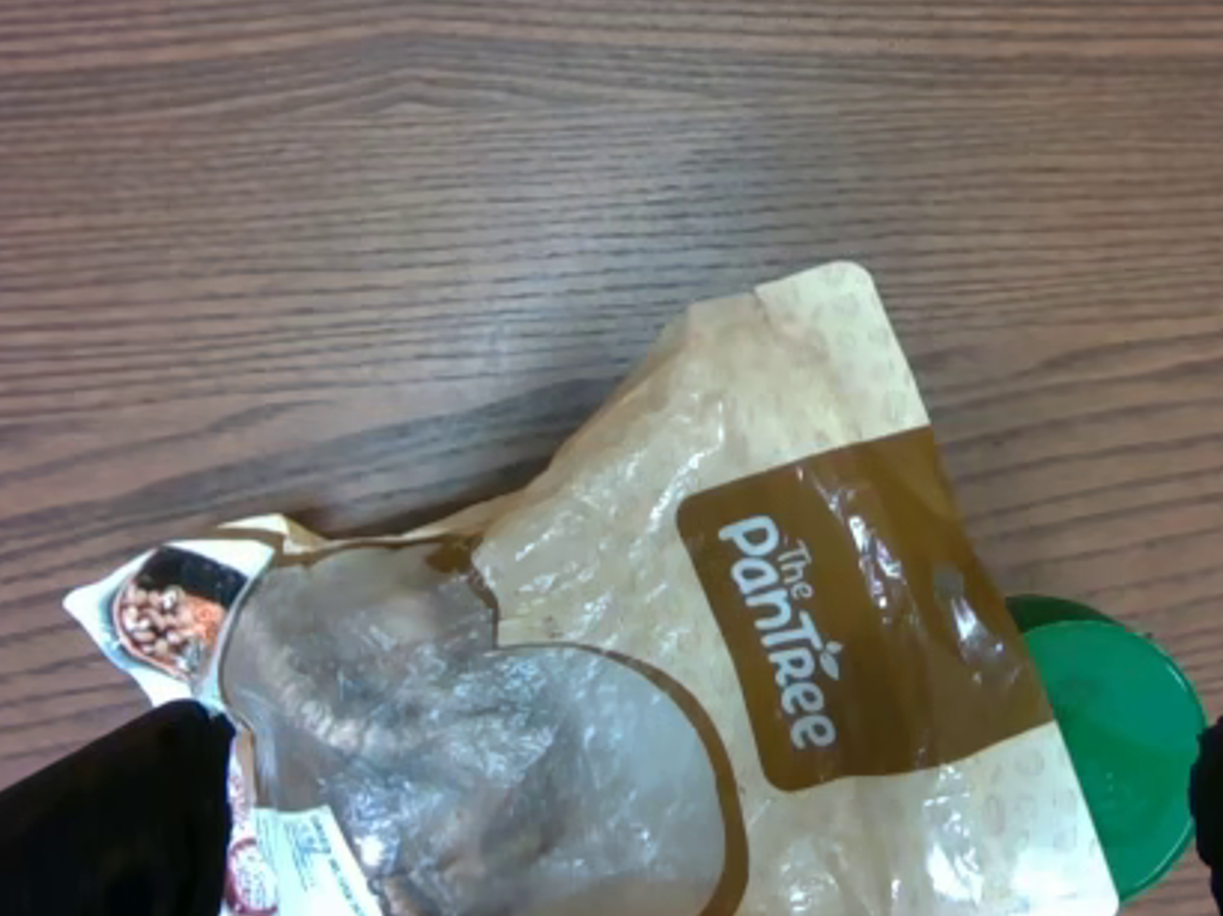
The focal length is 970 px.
the green-lidded jar near (1123, 699) size along longest axis (cm)	6
the green-lidded jar near (1123, 699) est. width (cm)	3
